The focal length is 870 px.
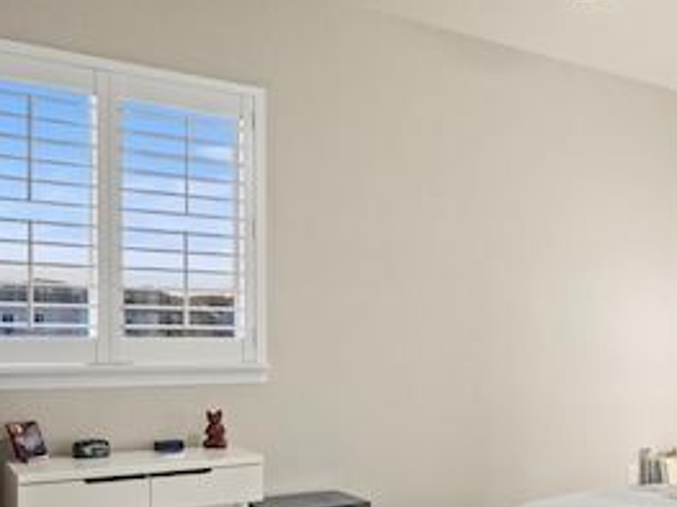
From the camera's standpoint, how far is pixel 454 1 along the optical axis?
4.23 metres

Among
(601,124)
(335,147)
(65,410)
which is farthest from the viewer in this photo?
(601,124)

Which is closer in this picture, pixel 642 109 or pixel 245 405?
pixel 245 405

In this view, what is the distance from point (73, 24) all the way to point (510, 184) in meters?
2.22

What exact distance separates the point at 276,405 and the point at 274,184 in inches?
39.1

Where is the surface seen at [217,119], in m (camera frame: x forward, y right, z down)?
(4.00, -0.50, -0.56)

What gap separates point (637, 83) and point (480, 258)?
1644 millimetres

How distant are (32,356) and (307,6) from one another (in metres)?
1.97

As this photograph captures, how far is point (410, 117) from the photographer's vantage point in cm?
445

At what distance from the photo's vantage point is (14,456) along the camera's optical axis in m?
3.48

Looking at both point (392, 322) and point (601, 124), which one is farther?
point (601, 124)

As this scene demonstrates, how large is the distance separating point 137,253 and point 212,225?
341mm

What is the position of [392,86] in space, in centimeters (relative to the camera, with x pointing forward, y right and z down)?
(442, 28, -81)

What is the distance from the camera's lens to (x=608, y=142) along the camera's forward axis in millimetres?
5099

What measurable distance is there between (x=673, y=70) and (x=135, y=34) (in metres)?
3.00

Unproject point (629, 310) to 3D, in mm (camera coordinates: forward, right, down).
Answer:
(5054, 1745, 332)

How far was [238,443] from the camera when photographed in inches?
153

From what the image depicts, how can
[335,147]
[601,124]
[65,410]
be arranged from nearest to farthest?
[65,410]
[335,147]
[601,124]

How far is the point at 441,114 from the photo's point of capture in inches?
179

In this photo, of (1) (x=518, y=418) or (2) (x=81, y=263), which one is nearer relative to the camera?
(2) (x=81, y=263)

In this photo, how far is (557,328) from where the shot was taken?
15.7 feet

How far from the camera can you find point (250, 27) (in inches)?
162

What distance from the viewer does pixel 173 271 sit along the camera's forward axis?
3843 millimetres
